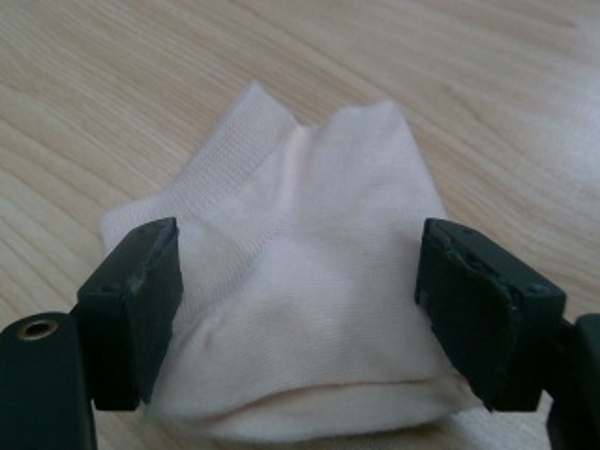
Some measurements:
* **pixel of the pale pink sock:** column 297, row 282
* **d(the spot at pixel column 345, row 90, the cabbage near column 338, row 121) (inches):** Not found.
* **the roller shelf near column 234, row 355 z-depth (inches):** Roller shelf not visible.
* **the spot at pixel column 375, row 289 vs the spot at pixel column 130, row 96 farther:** spot at pixel column 130, row 96
